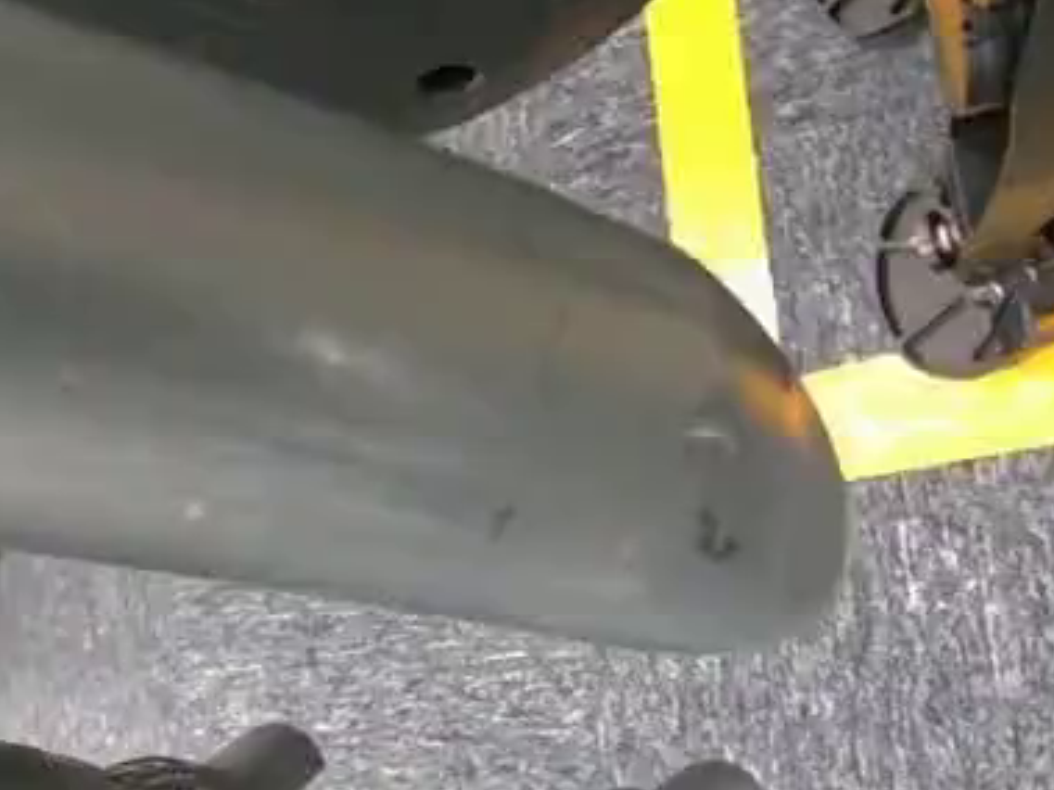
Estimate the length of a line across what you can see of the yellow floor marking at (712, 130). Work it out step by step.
Real span ≈ 5.4 cm
Edges: (660, 138), (748, 126)
Span in the image = √((748 - 660)² + (138 - 126)²) = 89 px
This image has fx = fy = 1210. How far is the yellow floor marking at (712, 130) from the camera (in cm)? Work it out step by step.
Depth = focal length × real span / span in the image = 1210 × 5.4 / 89 = 73.4 cm
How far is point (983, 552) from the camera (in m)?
0.589
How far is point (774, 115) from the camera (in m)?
0.675
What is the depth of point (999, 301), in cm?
56.0
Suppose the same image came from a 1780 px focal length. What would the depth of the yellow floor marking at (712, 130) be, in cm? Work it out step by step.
Depth = focal length × real span / span in the image = 1780 × 5.4 / 89 = 108.0 cm
